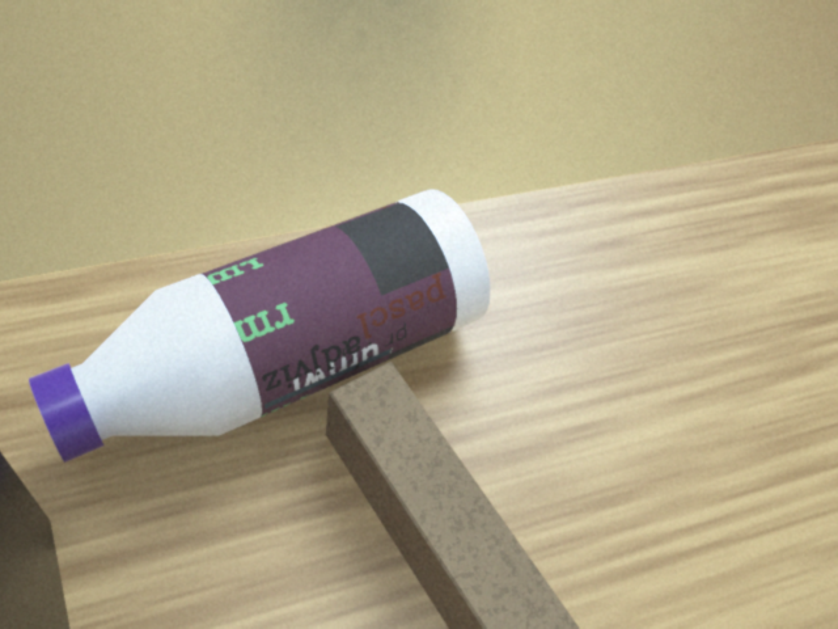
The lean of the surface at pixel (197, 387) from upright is 38°.
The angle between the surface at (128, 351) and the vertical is 65°.
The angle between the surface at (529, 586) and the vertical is 90°.
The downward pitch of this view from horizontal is 56°.
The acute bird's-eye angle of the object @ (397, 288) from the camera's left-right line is 31°.
